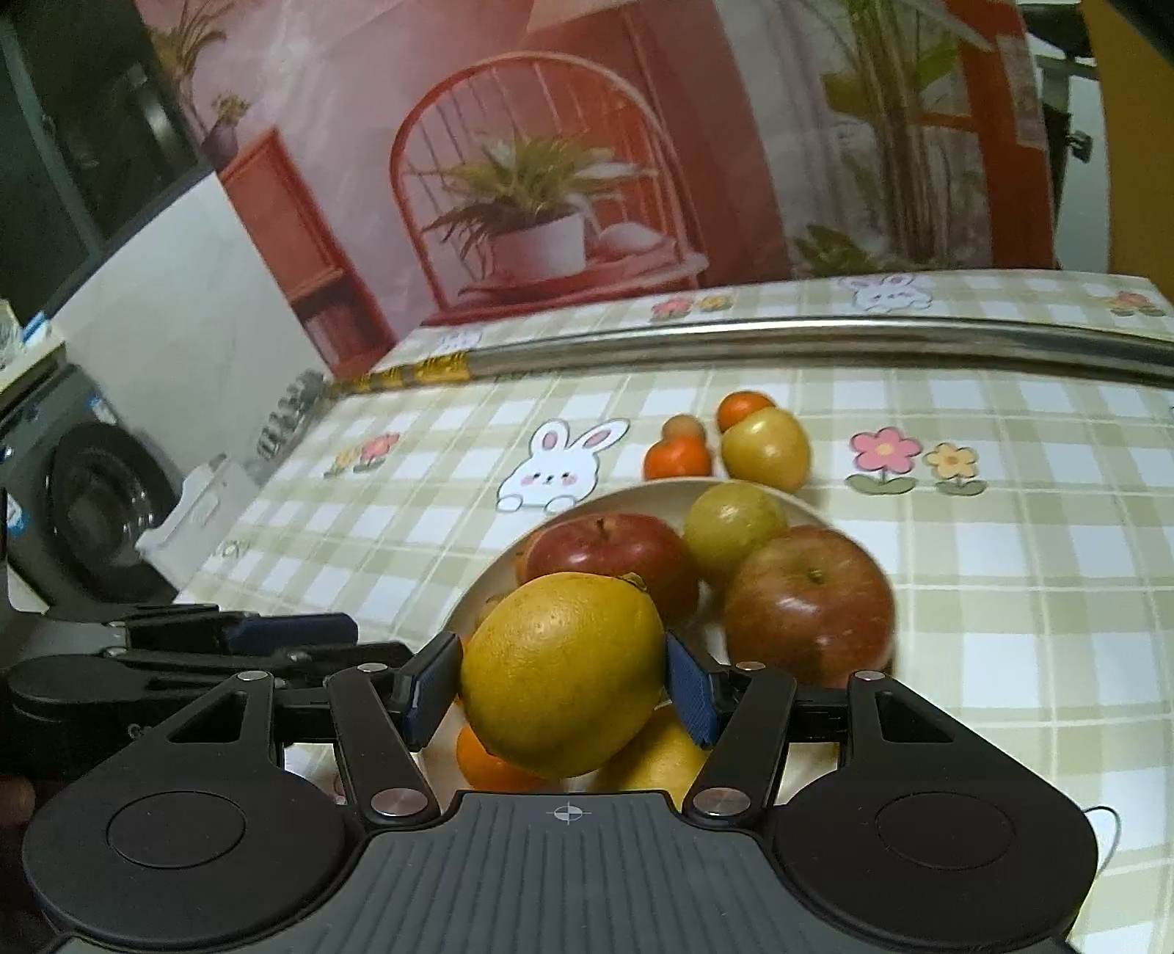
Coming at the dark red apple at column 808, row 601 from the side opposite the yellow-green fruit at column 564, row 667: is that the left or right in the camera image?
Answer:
right
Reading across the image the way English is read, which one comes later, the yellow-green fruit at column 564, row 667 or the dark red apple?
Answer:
the dark red apple
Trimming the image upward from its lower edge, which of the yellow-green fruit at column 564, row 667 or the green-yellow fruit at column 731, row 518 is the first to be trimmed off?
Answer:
the yellow-green fruit
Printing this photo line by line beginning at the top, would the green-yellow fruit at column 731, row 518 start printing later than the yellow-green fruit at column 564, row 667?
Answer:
no
